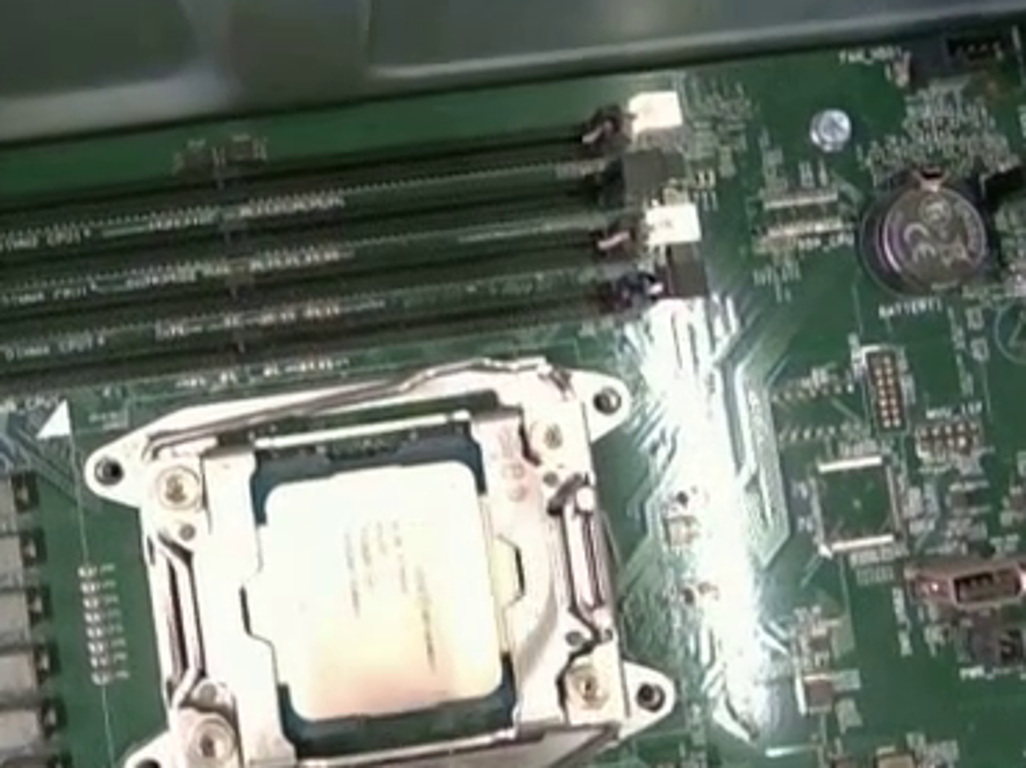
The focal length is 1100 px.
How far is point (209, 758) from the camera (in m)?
0.196
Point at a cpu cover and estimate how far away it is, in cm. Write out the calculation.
Position in the image: (198, 578)
Edges: (154, 618), (610, 557)
Apparent size = sqrt((610 - 154)^2 + (618 - 557)^2) = 460 px
Real size ≈ 8.4 cm
Distance = focal length * real size / apparent size = 1100 * 8.4 / 460 = 20.1 cm
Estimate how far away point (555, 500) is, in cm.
20.1
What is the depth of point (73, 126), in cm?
20.8
